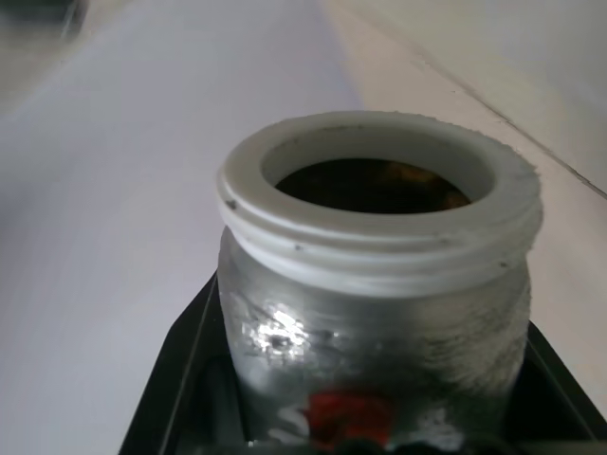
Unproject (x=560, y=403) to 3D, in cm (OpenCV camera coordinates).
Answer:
(4.1, 2.8, 5.9)

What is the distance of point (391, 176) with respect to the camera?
0.221 ft

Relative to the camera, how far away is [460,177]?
63 millimetres

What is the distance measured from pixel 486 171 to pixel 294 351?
4.1 centimetres

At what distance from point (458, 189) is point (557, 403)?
0.125 feet

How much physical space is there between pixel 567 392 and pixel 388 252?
0.039 meters

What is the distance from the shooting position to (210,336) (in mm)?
62

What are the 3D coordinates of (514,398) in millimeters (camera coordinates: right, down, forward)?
(37, 30, 66)

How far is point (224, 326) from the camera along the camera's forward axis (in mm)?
64

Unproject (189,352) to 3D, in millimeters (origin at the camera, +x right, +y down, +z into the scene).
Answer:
(-18, 20, 59)

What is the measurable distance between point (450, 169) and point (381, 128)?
14mm

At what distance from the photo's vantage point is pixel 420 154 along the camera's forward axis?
0.064 metres

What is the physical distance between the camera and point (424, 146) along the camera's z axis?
6.3 centimetres

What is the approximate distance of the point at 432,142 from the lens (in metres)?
0.063

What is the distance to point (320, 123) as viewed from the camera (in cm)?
6.4

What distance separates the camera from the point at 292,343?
56 mm
